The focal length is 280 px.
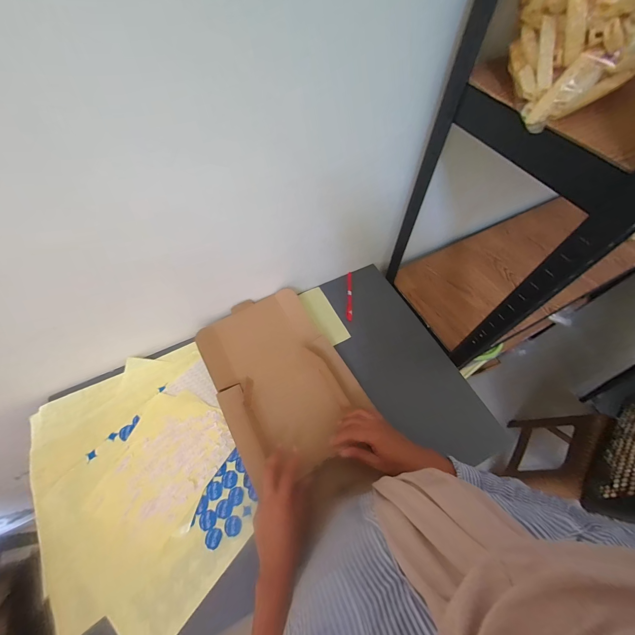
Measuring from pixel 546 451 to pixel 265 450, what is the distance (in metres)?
1.573

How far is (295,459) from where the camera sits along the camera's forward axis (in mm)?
445

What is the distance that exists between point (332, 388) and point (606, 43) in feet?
1.779

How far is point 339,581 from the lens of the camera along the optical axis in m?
0.242

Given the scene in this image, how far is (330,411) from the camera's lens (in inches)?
20.98

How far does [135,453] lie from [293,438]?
0.292m

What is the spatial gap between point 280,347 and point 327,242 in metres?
0.273

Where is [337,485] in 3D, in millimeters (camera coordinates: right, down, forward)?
(35, 285, 481)

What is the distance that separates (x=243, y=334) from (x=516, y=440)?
3.949 feet

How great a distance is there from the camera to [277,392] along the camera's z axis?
0.562 m

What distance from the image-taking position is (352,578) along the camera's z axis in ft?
0.792

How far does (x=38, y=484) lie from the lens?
19.81 inches

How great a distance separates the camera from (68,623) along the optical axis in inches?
16.61

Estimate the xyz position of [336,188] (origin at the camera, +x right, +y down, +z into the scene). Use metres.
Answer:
(0.040, -0.270, 0.592)

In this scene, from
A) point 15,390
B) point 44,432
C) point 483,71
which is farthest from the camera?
point 15,390

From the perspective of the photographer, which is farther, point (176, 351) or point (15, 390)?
point (15, 390)

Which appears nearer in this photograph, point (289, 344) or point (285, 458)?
point (285, 458)

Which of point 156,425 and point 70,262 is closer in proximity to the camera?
point 156,425

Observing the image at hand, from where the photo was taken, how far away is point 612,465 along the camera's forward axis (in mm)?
776

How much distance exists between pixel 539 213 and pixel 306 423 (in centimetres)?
85.4

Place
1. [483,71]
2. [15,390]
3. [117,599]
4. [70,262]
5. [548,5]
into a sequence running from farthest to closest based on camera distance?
[70,262] > [15,390] > [117,599] > [483,71] > [548,5]

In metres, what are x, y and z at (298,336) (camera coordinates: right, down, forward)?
(-0.041, 0.041, 0.605)

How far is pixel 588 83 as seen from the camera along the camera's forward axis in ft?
0.945
